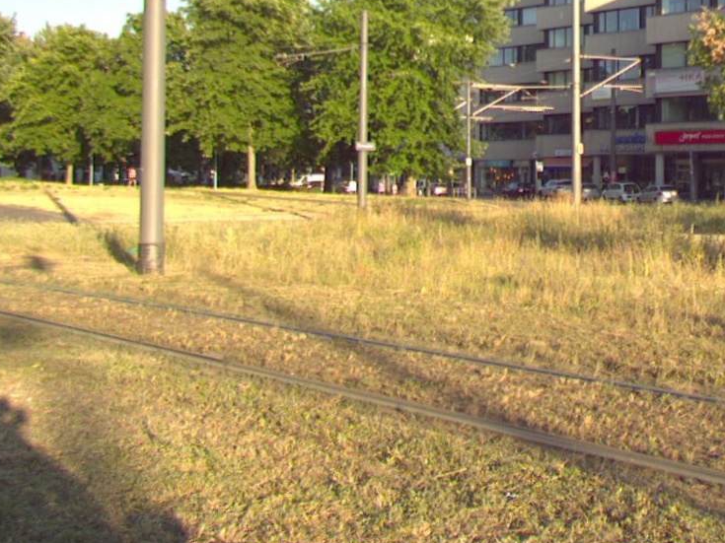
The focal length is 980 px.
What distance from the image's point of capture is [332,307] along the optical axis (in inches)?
471

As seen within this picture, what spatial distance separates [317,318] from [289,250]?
963cm

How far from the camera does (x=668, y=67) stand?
68.7m

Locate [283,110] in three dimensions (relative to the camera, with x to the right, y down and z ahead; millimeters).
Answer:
(-5065, -10284, 66070)

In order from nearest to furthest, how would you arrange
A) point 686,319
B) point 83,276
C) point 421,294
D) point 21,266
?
1. point 686,319
2. point 421,294
3. point 83,276
4. point 21,266

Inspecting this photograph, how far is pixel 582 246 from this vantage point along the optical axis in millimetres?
19636

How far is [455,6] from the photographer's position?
5953 cm

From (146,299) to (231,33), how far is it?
2069 inches

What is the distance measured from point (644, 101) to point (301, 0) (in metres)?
28.0

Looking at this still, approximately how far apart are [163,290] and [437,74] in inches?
1774

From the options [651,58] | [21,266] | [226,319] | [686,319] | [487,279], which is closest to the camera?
[686,319]

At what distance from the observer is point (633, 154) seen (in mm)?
76069

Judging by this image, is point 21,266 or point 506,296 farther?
point 21,266

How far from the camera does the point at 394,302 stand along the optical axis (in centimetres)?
1242

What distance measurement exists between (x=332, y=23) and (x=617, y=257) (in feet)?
143

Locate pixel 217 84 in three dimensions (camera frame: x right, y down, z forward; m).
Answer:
(-9.03, -11.62, 64.58)

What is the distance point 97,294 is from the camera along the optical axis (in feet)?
48.4

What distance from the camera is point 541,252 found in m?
20.3

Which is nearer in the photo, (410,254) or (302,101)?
(410,254)

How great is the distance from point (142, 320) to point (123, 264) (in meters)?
8.55

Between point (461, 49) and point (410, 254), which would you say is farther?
point (461, 49)

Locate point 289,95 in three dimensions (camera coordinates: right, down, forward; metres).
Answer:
(-4.76, -11.44, 66.84)

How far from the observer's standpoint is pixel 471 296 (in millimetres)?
12455
